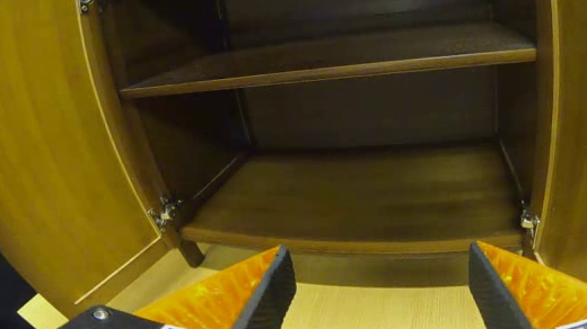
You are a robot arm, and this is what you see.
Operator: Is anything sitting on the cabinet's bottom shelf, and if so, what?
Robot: No, it's empty
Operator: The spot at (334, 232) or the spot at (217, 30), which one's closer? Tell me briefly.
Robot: The spot at (334, 232) is closer to the camera.
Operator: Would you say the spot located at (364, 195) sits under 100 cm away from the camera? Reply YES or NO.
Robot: YES
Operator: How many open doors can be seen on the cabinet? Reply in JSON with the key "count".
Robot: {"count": 2}
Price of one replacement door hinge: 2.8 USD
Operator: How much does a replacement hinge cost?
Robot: 2.8 USD
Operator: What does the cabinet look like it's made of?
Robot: Wood
